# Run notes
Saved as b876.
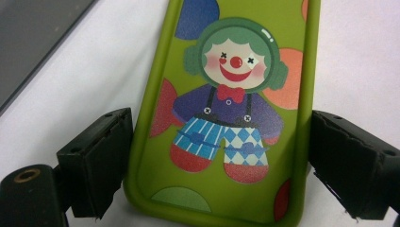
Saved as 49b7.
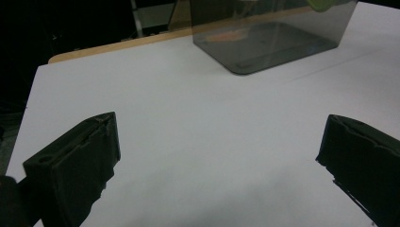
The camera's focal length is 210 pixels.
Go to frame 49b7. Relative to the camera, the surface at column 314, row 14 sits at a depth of 28.6 cm.
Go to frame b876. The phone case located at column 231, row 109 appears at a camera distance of 8.5 cm.
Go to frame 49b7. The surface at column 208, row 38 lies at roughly 33.4 cm from the camera.
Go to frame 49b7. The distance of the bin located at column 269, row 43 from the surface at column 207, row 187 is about 21.2 cm.
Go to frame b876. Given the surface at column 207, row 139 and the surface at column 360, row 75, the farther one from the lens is the surface at column 360, row 75.
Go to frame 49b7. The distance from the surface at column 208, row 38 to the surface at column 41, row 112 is 25.5 cm.
